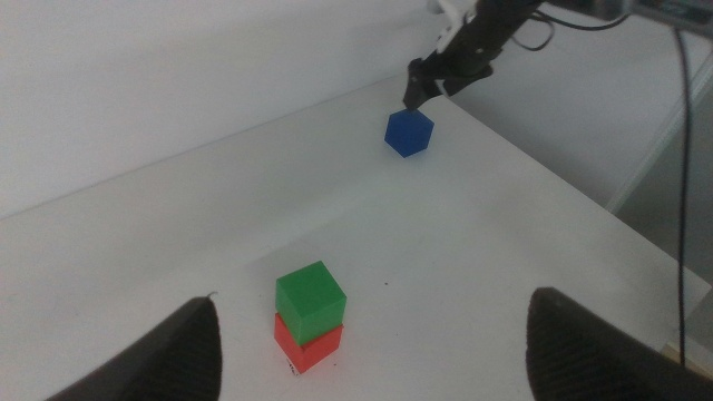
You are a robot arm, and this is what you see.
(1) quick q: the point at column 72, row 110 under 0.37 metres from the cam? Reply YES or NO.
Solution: NO
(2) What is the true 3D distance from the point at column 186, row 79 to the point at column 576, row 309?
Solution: approximately 66.9 centimetres
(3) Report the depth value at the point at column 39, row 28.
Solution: approximately 53.0 centimetres
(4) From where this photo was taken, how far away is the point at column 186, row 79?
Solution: approximately 68.5 centimetres
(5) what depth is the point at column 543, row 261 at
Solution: approximately 68.0 centimetres
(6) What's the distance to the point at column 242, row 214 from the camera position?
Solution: approximately 68.8 centimetres
